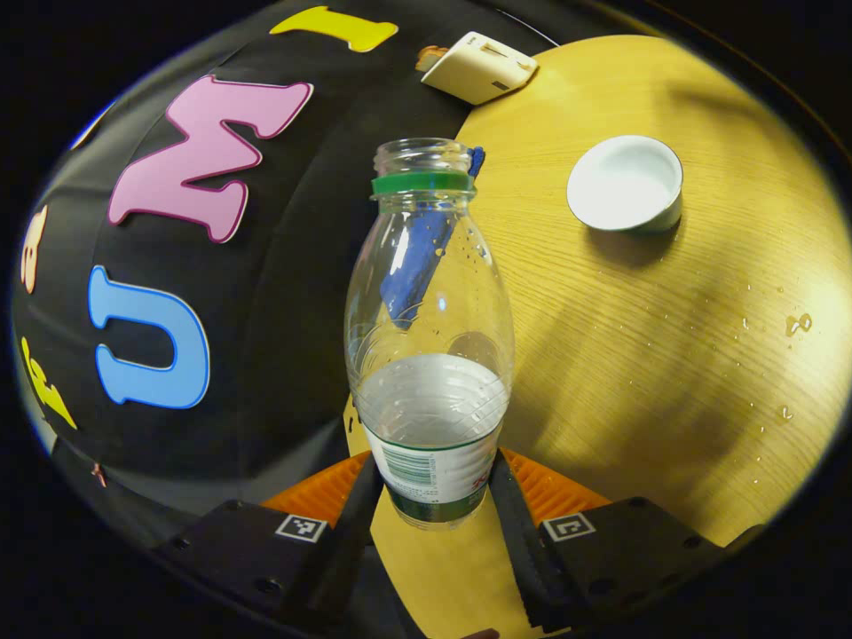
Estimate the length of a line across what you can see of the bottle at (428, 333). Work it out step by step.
Actual size ~ 5.1 cm
Endpoints: (345, 333), (513, 333)
Size in pixels = 513 - 345 = 168 px
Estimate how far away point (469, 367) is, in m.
0.081
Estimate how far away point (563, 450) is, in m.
0.159
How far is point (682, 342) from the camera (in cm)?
11.0
